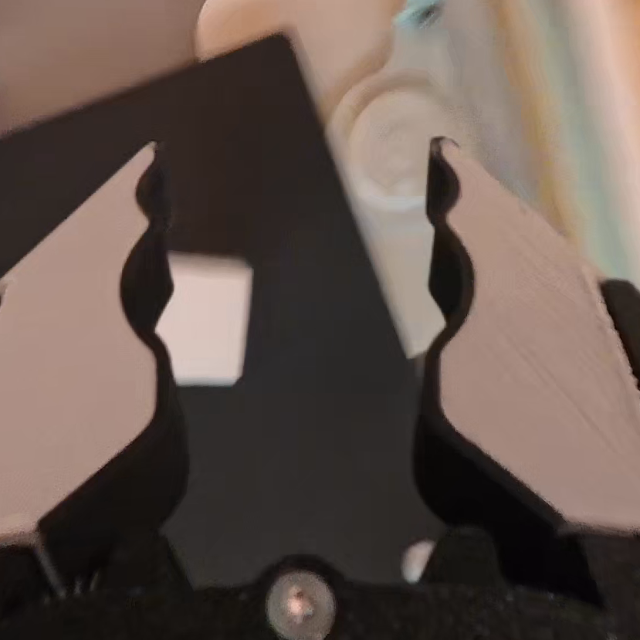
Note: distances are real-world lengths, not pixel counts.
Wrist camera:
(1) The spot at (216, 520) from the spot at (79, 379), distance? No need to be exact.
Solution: about 29cm
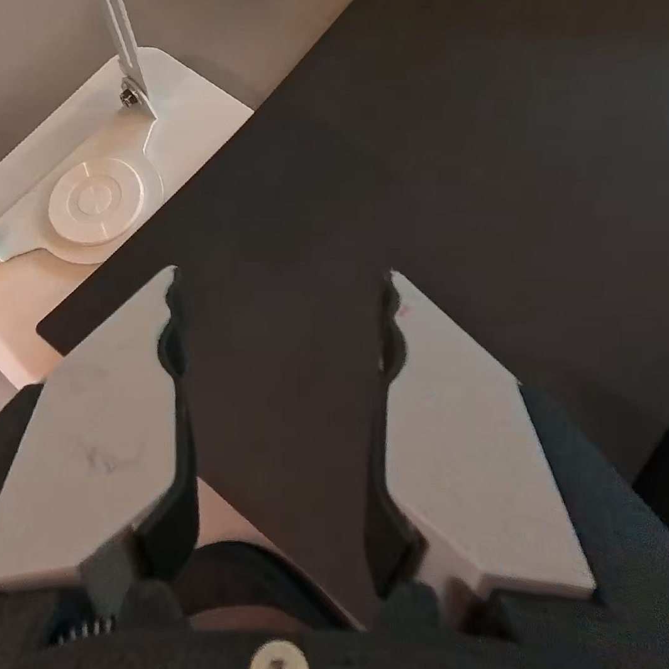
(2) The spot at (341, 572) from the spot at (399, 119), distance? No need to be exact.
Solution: about 26cm
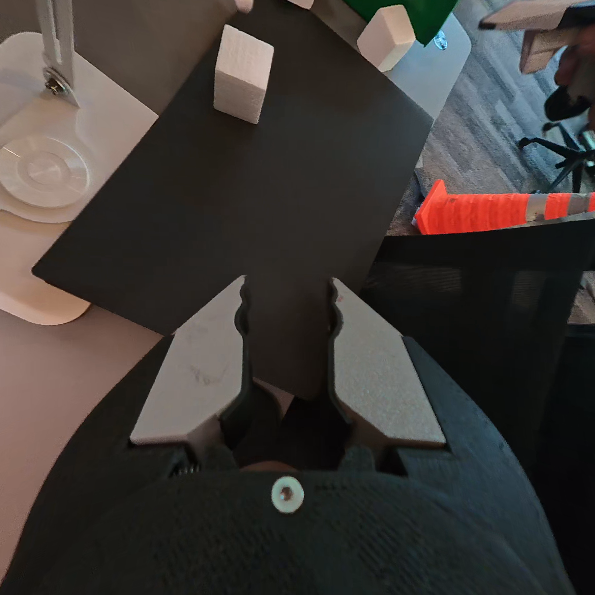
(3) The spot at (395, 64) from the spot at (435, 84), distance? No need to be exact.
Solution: about 9cm
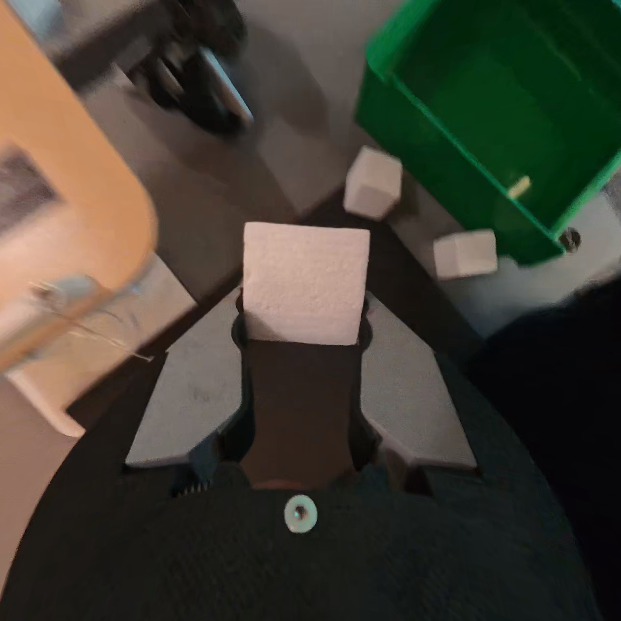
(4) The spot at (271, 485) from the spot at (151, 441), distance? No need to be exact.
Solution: about 35cm
